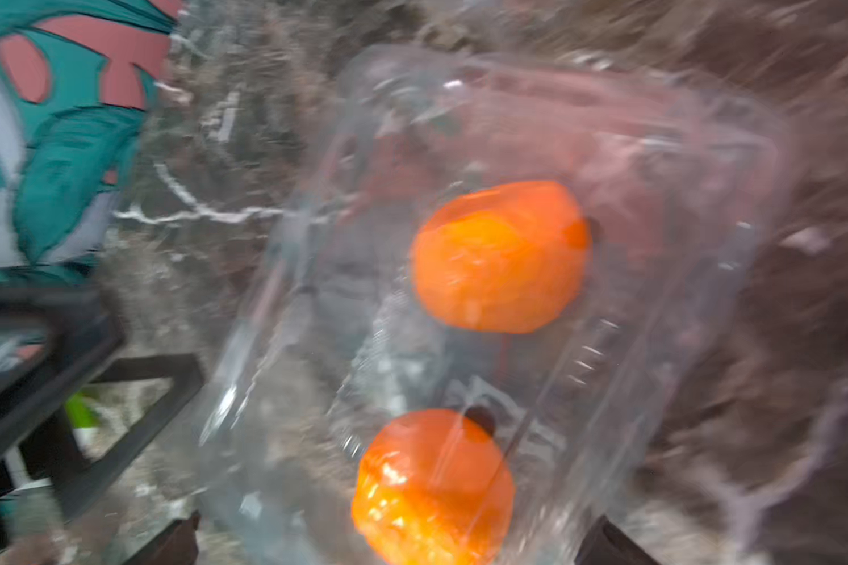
Q1. Should the end effector go left or right so it's aligned with the container @ column 339, row 357? Use a full sentence.
A1. To reach the container @ column 339, row 357, the hand has to go left.

Q2. Should the end effector go left or right so it's aligned with the orange @ column 434, row 497? Use a full sentence.
A2. To reach the orange @ column 434, row 497, the hand has to go right.

Q3. please estimate depth for the container @ column 339, row 357
In metres, please. Use a full sentence.
A3. The camera is separated from the container @ column 339, row 357 by 0.207 m.

